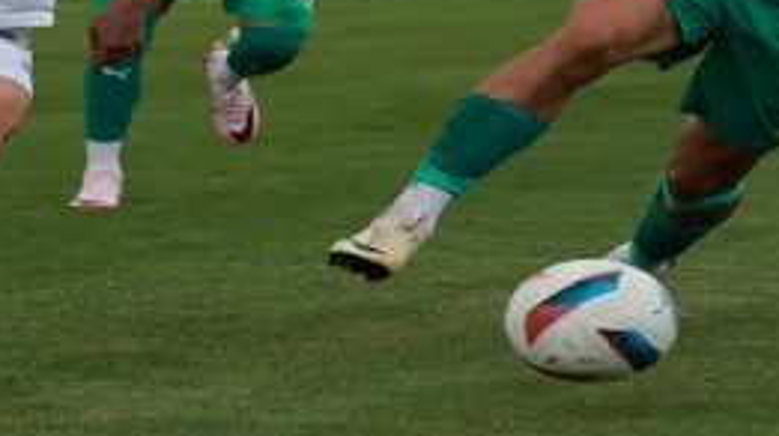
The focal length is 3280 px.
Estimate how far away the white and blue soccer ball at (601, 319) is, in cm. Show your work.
Opposite edges: (503, 319), (678, 319)
Physical span ≈ 38.6 cm
Apparent span = 678 − 503 = 175 px
Depth = focal length × physical span / apparent span = 3280 × 38.6 / 175 = 723.5 cm
